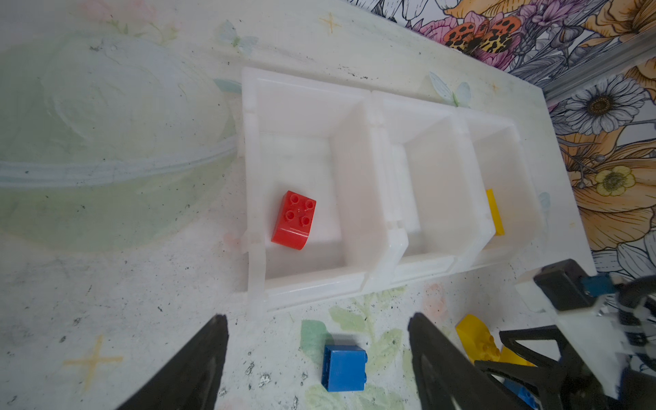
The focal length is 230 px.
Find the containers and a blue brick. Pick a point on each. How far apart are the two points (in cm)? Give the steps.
Containers: pixel (313, 287), depth ≈ 19.0 cm
Blue brick: pixel (343, 368), depth ≈ 21.1 cm
Gap across the image ≈ 8.2 cm
Depth gap = 21.1 - 19.0 = 2.1 cm
Straight-line distance = √(gap across the image² + depth gap²) = √(8.2² + 2.1²) = 8.5 cm
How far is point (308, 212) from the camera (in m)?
0.229
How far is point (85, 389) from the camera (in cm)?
15.7
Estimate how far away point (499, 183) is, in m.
0.338
